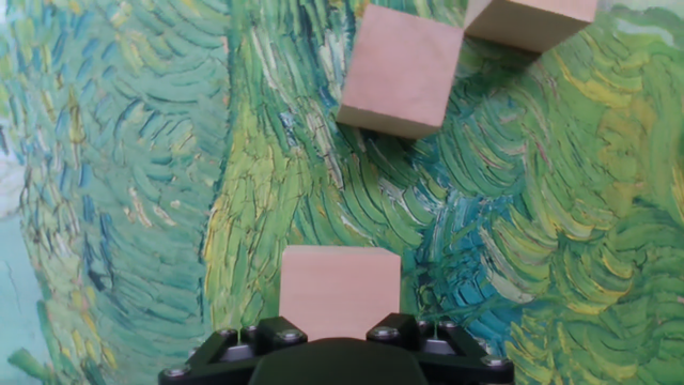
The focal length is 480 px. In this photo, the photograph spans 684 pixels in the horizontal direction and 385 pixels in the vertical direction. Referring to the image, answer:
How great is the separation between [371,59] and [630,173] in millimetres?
212

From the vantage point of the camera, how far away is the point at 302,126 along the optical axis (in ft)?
1.060

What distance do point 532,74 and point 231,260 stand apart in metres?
0.243

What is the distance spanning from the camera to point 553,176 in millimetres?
339

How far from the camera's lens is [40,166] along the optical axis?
30.6 cm

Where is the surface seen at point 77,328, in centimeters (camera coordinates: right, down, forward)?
(-16.8, 8.8, 30.5)

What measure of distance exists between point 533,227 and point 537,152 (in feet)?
0.172

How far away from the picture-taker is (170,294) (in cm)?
31.1

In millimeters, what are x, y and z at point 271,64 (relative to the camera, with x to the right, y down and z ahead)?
(-48, -82, 322)

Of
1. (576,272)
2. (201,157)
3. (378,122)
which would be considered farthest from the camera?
(576,272)

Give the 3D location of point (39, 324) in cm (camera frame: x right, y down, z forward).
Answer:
(-19.1, 8.5, 30.3)

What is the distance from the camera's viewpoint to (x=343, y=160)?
32.6 cm

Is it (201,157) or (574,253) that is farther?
(574,253)

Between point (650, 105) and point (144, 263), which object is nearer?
point (144, 263)

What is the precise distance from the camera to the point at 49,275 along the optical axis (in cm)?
30.5

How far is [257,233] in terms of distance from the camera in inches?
12.53

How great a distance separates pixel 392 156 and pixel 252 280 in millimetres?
125

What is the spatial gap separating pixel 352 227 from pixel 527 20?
0.556 feet

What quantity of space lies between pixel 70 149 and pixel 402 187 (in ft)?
0.710

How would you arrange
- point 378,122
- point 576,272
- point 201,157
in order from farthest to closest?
point 576,272, point 201,157, point 378,122

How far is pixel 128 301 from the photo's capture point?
1.013ft

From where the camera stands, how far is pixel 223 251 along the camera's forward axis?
0.316 metres
